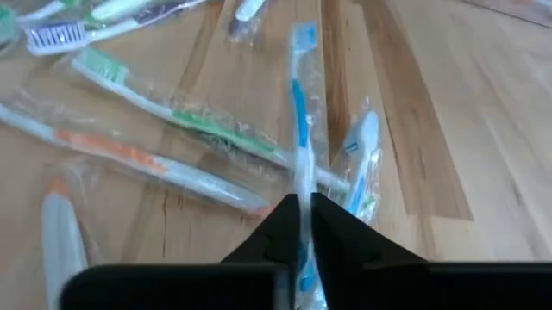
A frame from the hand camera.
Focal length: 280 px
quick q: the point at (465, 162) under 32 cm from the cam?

Yes.

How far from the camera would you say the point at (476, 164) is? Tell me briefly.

18.9 cm, roughly.

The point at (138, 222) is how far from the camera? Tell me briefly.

The point at (138, 222) sits about 12.4 cm away.

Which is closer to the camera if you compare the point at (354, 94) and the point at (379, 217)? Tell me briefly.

It looks like the point at (379, 217) is nearer.

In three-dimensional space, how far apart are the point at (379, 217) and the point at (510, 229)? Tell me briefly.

About 8.4 cm, straight-line.

